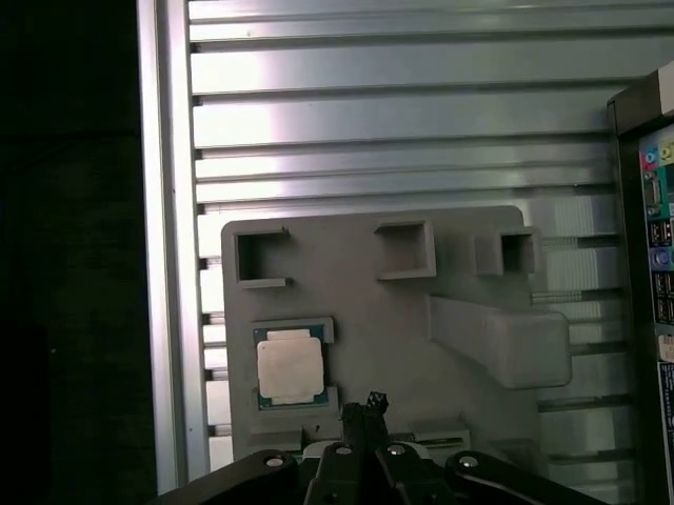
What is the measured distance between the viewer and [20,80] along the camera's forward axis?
1121mm

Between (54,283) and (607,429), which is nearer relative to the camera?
(607,429)

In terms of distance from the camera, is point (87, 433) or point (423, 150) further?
point (87, 433)

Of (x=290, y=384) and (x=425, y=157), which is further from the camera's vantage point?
(x=425, y=157)

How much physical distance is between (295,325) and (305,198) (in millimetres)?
93

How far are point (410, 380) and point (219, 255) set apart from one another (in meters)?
0.163

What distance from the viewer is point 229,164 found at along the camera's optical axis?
0.305m

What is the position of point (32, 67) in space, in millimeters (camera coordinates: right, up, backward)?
(-825, 518, -1122)

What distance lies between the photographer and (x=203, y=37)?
0.306 metres

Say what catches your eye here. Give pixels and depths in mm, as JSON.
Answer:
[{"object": "tray", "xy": [369, 306], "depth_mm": 297}]

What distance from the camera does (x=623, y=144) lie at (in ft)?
0.964

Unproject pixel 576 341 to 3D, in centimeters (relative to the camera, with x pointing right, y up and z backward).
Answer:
(18.0, -6.2, -30.9)

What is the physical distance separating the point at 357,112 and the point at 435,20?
0.303ft

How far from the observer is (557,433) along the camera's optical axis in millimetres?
305

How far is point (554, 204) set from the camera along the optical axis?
0.310 m

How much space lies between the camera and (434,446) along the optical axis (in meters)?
0.273

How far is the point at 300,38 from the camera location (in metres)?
0.308

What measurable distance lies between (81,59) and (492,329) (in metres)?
1.346
